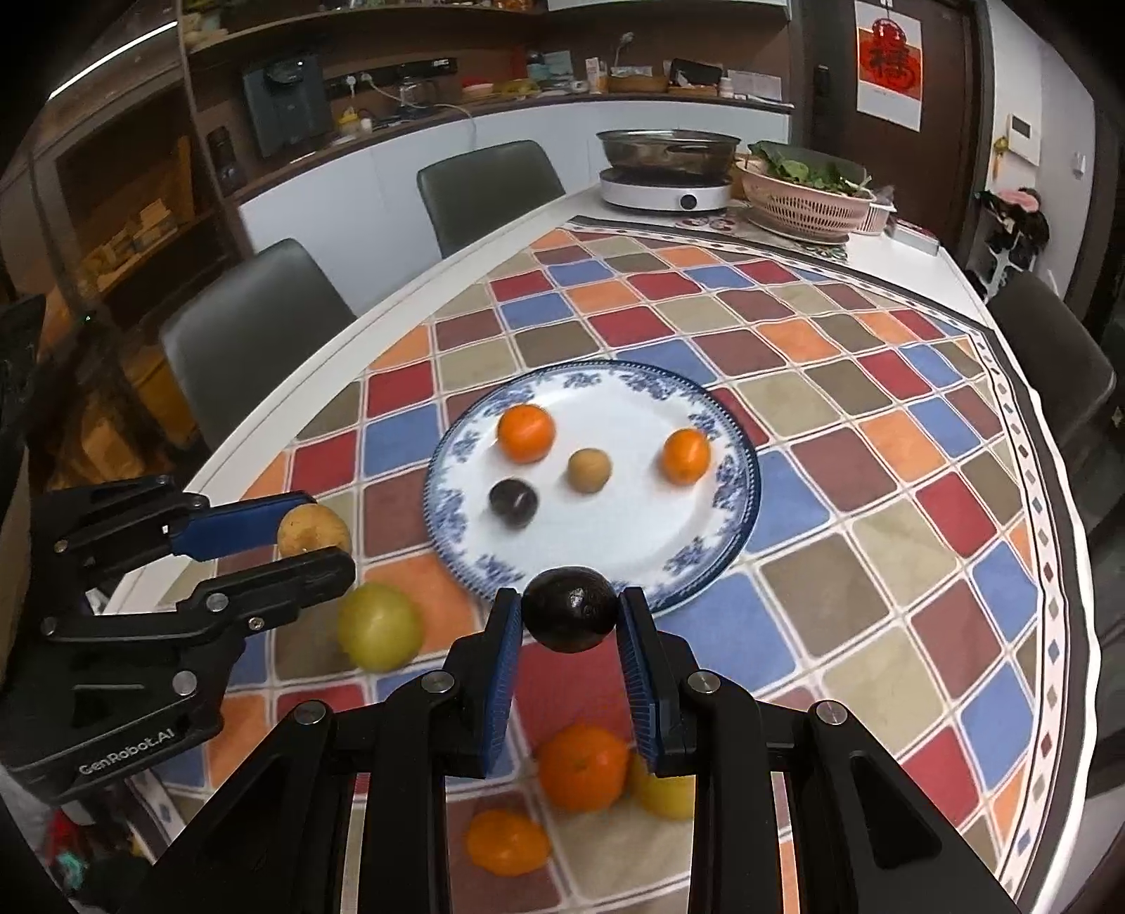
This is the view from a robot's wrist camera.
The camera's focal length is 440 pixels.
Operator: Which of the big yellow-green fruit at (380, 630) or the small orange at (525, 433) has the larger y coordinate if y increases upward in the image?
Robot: the small orange
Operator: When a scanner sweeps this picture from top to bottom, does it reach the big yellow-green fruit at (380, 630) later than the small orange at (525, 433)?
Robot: yes
